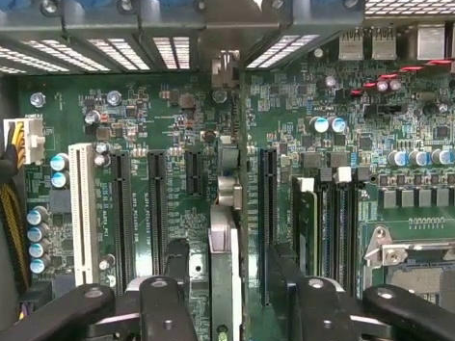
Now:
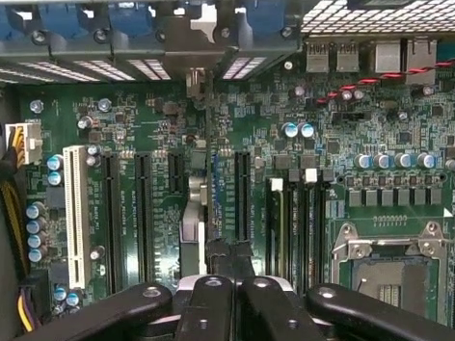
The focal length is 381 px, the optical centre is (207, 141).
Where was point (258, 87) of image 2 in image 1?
[284, 77]
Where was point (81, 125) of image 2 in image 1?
[88, 121]
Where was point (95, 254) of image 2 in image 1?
[105, 264]
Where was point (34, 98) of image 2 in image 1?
[34, 91]
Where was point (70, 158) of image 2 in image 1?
[77, 157]
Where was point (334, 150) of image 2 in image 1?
[367, 147]
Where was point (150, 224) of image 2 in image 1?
[165, 230]
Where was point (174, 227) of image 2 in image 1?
[192, 233]
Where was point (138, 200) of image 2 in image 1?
[152, 203]
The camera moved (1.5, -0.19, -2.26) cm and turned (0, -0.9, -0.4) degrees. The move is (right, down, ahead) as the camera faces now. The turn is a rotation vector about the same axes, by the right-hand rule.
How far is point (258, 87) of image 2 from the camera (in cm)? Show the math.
Same point in image 1: (284, 77)
Lens distortion: small
Without the rotation = (284, 77) rotated by (0, 0.9, 0.4) degrees = (291, 77)
Shift in x = 291 − 258 = 33 px
Pixels from centre = 291 − 207 = 84 px
Depth = (focal length × move right − pixels from centre × move ahead) ÷ shift = (381 × 1.5 − 84 × (-2.26)) ÷ 33 = (571.5 − (-189.84)) ÷ 33 = 761.34 ÷ 33 = 23.1 cm
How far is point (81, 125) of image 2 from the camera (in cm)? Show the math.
Same point in image 1: (88, 121)
Lens distortion: small
Without the rotation = (88, 121) rotated by (0, 0.9, 0.4) degrees = (95, 120)
Shift in x = 95 − 81 = 14 px
Pixels from centre = 95 − 207 = -112 px
Depth = (focal length × move right − pixels from centre × move ahead) ÷ shift = (381 × 1.5 − (-112) × (-2.26)) ÷ 14 = (571.5 − 253.12) ÷ 14 = 318.38 ÷ 14 = 22.7 cm
